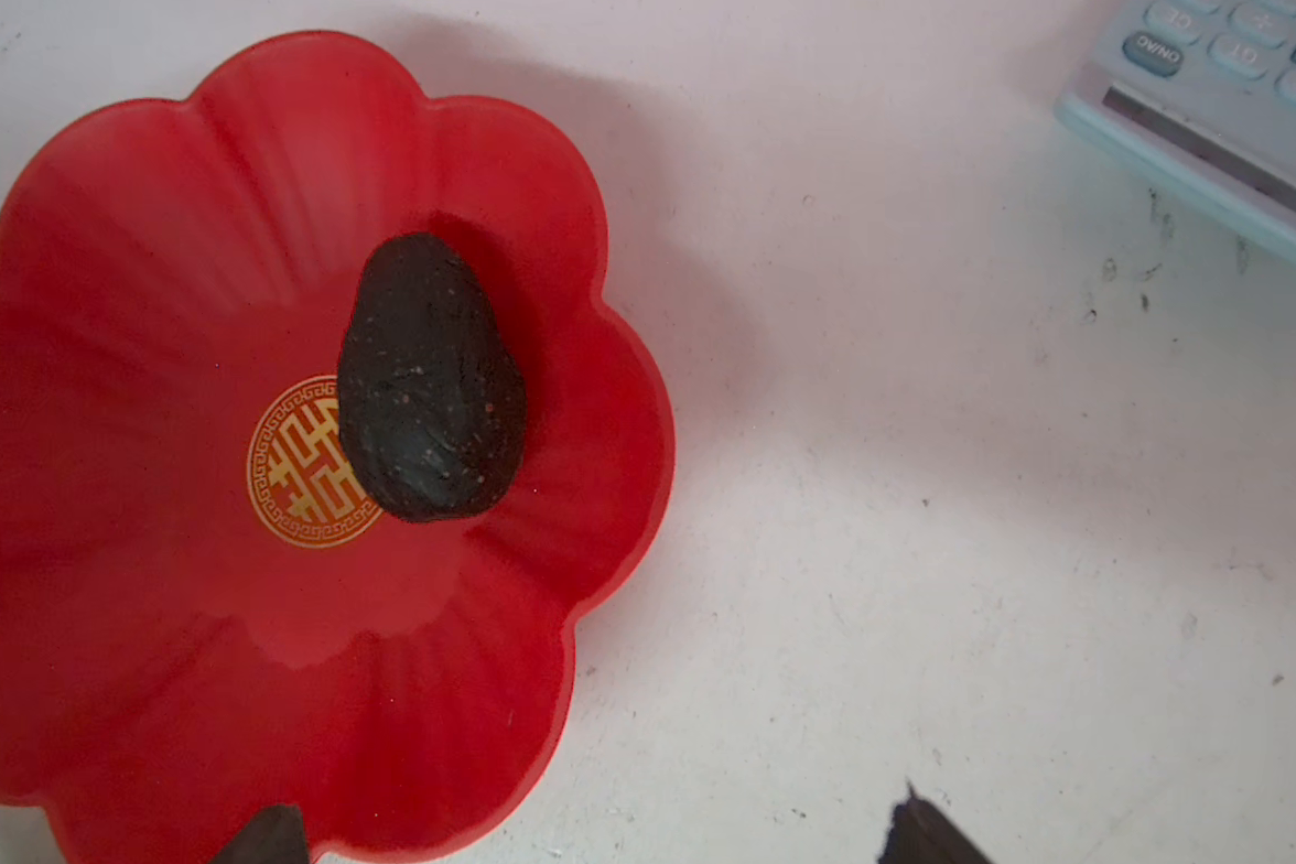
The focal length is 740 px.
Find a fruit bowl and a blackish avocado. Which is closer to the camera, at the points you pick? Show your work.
Fruit bowl: pixel (193, 641), depth: about 26.3 cm
Blackish avocado: pixel (429, 376), depth: about 22.0 cm
Depths: 22.0 < 26.3
Closer: blackish avocado
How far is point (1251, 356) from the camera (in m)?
0.244
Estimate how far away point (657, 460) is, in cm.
21.3
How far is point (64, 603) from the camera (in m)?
0.257
